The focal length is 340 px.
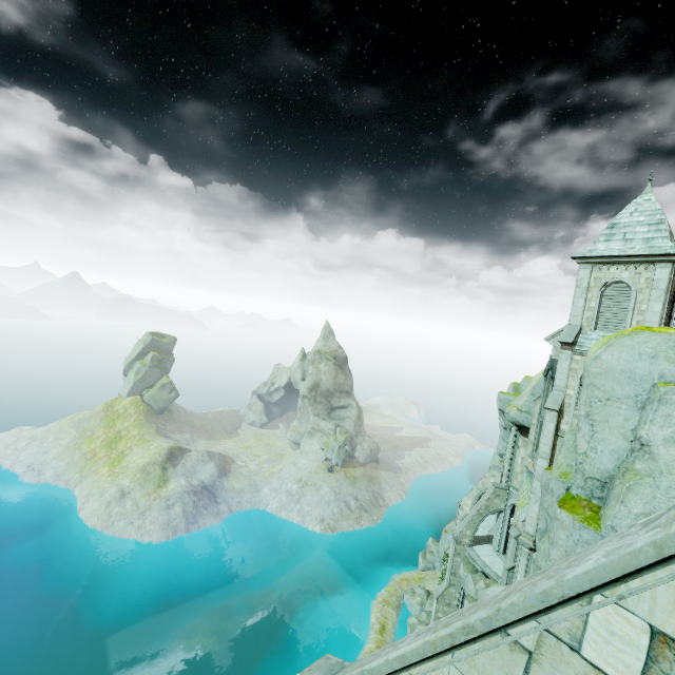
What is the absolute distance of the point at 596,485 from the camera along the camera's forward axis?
7.51m

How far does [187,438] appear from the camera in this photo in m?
73.7

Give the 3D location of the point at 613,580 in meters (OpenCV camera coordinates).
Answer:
(2.63, 2.31, 3.21)

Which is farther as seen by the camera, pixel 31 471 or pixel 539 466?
pixel 31 471

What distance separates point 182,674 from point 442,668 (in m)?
52.3

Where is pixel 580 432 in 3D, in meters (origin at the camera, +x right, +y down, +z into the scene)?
(5.79, 2.27, 8.04)

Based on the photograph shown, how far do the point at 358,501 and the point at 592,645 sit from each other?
64684 millimetres

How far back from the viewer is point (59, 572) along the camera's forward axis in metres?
45.4

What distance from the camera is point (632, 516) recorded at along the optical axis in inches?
255

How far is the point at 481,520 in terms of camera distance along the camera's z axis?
109 feet

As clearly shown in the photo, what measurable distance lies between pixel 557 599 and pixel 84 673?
2229 inches

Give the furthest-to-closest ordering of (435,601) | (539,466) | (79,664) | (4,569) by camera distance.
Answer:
(4,569), (79,664), (435,601), (539,466)

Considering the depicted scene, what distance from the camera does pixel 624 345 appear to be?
7422 mm

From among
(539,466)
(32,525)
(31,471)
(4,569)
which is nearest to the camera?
(539,466)

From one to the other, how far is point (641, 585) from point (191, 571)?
58123mm

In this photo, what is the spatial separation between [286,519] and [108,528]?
26.4 meters

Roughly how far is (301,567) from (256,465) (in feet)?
77.6

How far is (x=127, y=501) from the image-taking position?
51812 millimetres

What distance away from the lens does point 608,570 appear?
3.23 meters

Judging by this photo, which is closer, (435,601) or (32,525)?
(435,601)

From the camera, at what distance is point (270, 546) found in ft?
178

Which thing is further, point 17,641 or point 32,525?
point 32,525

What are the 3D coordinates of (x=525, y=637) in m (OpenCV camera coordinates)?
(2.11, 3.37, 3.79)
